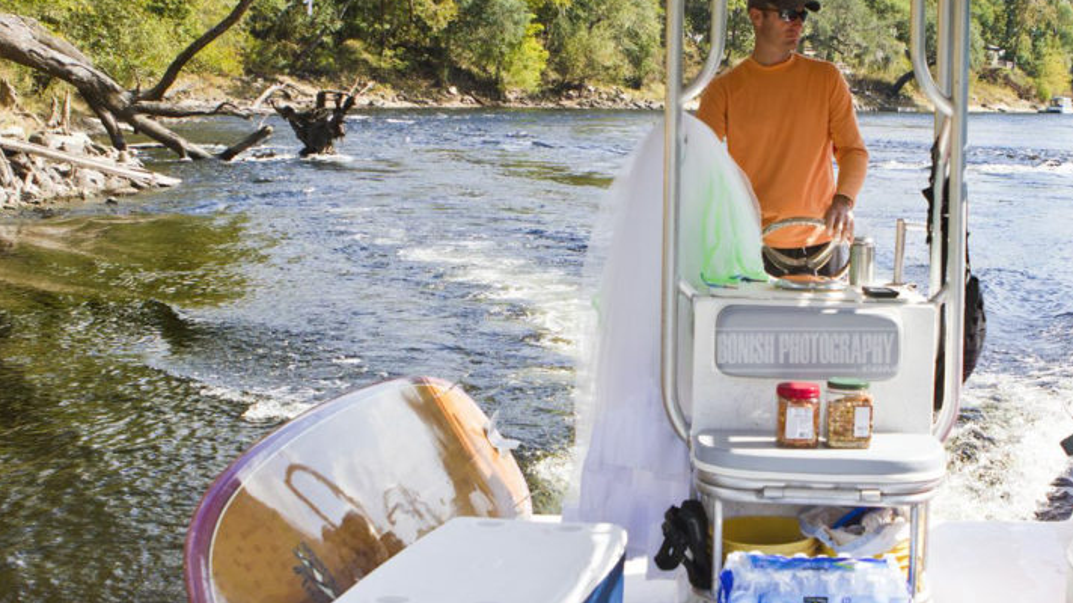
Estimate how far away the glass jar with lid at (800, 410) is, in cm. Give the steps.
Opposite edges: (798, 381), (798, 448)
Physical size across the view ≈ 14.4 cm
Size in pixels = 448 - 381 = 67 px
Focal length ≈ 1180 px
Depth = focal length * physical size / size in pixels = 1180 * 14.4 / 67 = 253.6 cm
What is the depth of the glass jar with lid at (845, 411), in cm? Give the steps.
Opposite edges: (849, 380), (849, 449)
Physical size across the view ≈ 14.9 cm
Size in pixels = 449 - 380 = 69 px
Depth = focal length * physical size / size in pixels = 1180 * 14.9 / 69 = 254.8 cm
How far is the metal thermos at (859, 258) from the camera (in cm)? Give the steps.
Opposite edges: (864, 236), (858, 287)
Physical size across the view ≈ 12.3 cm
Size in pixels = sqrt((864 - 858)^2 + (287 - 236)^2) = 51 px
Depth = focal length * physical size / size in pixels = 1180 * 12.3 / 51 = 284.6 cm
